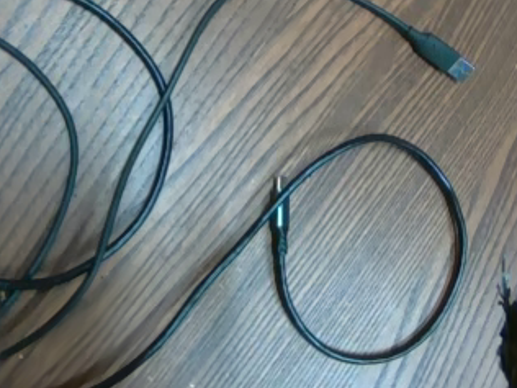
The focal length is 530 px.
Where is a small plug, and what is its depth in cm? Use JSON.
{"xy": [431, 46], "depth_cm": 33.1}
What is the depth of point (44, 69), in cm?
27.3
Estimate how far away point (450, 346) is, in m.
0.327
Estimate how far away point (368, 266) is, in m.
0.315
